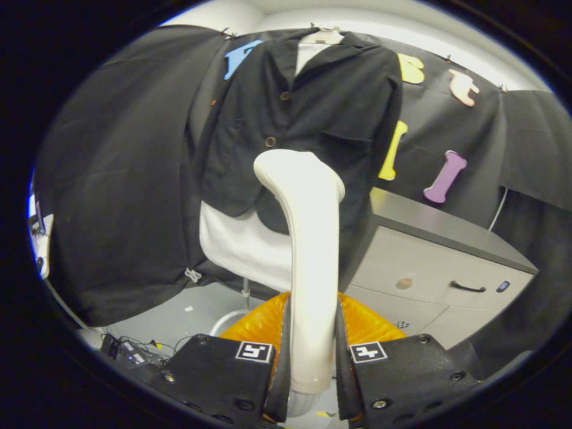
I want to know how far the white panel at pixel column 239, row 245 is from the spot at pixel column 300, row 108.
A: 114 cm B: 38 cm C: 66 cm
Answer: B: 38 cm
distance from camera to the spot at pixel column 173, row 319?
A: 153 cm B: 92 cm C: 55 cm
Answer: B: 92 cm
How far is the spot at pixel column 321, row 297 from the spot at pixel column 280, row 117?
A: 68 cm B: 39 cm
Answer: B: 39 cm
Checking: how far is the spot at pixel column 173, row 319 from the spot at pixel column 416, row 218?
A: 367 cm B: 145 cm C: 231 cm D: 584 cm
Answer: B: 145 cm
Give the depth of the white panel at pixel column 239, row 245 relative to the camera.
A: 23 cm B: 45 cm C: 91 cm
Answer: B: 45 cm
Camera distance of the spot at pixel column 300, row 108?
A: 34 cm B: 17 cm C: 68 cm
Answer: A: 34 cm
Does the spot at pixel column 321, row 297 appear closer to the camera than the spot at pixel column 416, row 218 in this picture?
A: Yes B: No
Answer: A: Yes
